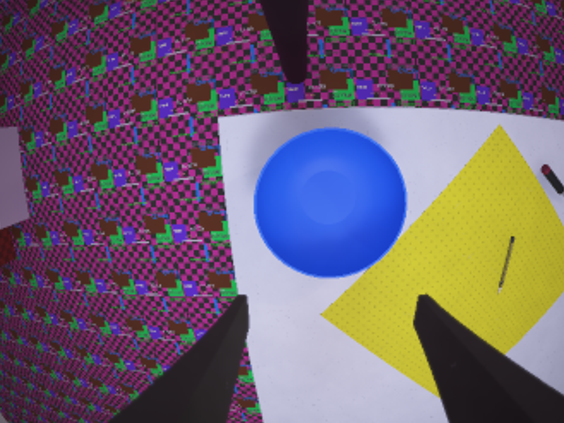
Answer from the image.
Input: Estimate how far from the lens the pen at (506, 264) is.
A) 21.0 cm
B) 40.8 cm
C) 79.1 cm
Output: B
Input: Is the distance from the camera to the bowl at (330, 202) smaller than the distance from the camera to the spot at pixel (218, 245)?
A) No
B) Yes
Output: B
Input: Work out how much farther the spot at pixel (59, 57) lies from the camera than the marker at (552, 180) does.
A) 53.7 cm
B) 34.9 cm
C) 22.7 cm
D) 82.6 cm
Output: D
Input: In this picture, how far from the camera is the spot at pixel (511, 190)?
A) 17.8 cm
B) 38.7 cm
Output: B
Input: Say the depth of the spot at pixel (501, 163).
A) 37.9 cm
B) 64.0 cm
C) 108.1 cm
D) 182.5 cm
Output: A
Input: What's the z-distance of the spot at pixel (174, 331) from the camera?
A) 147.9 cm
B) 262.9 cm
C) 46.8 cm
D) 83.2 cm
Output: A
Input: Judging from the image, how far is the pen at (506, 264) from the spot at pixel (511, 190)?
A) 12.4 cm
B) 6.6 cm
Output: A
